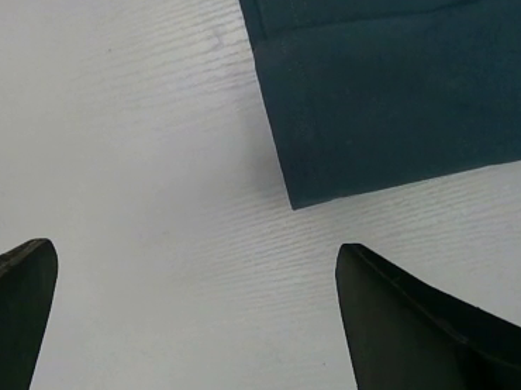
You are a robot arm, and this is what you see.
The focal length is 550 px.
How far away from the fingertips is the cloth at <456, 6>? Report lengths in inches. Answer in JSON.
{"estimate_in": 7.1}
